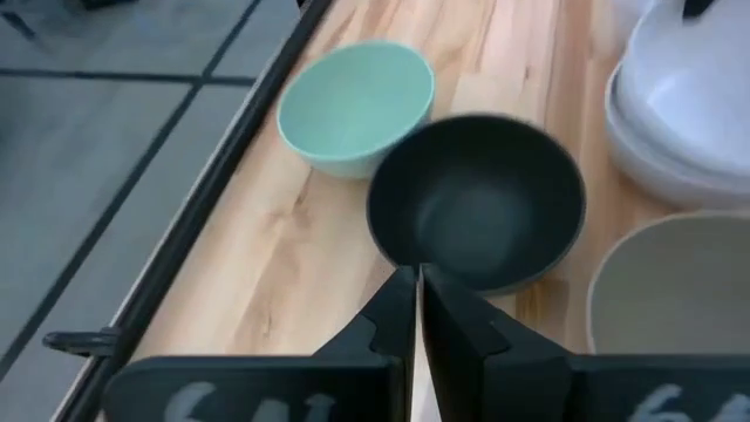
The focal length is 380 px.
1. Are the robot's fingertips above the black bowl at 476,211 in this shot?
nope
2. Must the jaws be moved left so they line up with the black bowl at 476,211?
nope
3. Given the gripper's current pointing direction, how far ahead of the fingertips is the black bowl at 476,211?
approx. 19.9 cm
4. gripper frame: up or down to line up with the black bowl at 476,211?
down
